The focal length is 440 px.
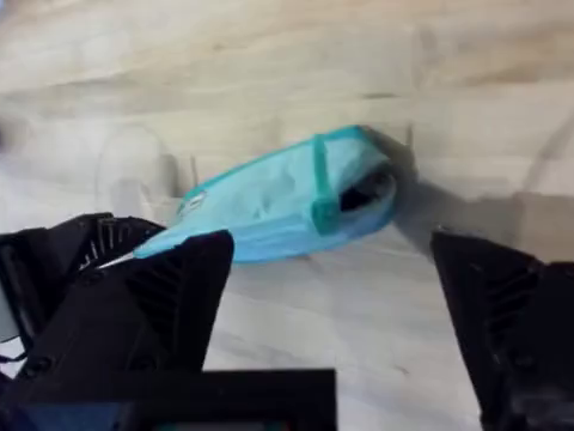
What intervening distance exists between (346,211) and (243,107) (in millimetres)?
183

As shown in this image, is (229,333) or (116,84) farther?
(116,84)

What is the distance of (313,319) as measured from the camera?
0.386 metres

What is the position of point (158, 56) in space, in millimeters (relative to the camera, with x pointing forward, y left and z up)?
(470, 133, 166)

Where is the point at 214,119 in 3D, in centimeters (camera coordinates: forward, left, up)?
(42.9, 6.9, 9.3)

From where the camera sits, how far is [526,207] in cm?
26.3

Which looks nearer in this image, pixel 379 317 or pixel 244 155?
pixel 379 317

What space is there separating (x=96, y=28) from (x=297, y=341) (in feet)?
1.409

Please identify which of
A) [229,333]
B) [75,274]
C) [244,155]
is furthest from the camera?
[229,333]

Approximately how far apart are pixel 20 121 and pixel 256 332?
0.513 m

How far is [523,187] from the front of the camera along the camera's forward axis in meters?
0.263

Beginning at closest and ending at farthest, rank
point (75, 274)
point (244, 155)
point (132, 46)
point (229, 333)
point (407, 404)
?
1. point (407, 404)
2. point (75, 274)
3. point (244, 155)
4. point (229, 333)
5. point (132, 46)

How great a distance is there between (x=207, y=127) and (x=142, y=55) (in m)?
0.126

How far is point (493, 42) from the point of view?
0.861 feet

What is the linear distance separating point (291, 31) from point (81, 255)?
0.248 meters

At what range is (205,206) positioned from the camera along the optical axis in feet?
1.150

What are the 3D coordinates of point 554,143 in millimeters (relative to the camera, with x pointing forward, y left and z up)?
(248, -161, 44)

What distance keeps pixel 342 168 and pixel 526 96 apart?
0.121m

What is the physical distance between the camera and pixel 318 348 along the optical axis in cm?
38.7

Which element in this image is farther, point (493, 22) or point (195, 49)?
point (195, 49)

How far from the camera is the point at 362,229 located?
0.282 metres

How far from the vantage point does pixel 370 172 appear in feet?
0.931

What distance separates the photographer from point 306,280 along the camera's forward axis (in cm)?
38.5
